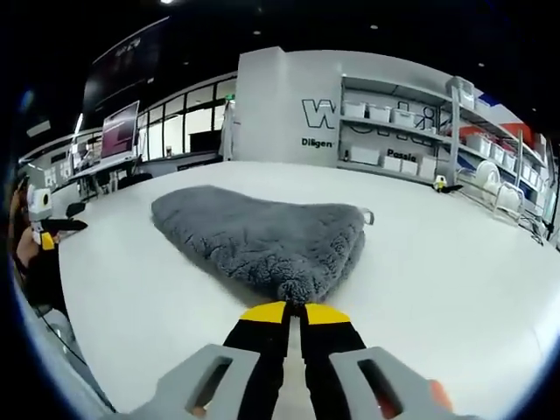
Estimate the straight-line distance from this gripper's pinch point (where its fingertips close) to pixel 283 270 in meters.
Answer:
0.024

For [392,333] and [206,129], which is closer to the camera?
[392,333]

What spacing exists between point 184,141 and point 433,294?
5.119 meters

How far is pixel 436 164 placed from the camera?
1838 mm

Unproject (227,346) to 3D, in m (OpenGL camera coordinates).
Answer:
(-0.027, -0.054, -0.062)

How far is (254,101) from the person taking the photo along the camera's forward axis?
2.429 m

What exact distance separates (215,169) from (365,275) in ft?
2.983

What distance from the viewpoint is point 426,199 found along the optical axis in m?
0.567

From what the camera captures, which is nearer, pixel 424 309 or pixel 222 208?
pixel 424 309

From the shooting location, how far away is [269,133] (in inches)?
102.37

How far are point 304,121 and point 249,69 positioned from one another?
1.312 m

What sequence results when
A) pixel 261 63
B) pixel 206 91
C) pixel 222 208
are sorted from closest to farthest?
pixel 222 208, pixel 261 63, pixel 206 91

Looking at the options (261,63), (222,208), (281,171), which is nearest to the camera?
(222,208)

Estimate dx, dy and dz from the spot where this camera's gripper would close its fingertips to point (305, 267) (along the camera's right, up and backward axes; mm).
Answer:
(0, 19, -7)

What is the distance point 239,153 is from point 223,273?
2.939 meters

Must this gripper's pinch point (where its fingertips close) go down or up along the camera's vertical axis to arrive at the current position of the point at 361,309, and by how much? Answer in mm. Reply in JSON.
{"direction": "down", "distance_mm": 26}

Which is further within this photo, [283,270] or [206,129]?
[206,129]

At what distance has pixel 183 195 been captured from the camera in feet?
1.084

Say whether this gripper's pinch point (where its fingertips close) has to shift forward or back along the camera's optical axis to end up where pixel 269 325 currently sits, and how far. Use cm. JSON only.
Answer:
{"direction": "back", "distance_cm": 5.1}

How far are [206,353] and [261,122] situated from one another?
2.958 m

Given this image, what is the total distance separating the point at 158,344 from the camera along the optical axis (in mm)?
90

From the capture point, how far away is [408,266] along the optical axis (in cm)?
20.0

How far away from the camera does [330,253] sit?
152mm

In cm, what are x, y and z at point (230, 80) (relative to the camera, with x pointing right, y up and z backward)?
(-127.6, 296.4, -297.1)

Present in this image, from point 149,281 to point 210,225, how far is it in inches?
4.24

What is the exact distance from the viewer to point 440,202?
54.4 centimetres

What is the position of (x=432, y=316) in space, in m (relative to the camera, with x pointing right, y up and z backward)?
(0.139, -0.095, -0.121)
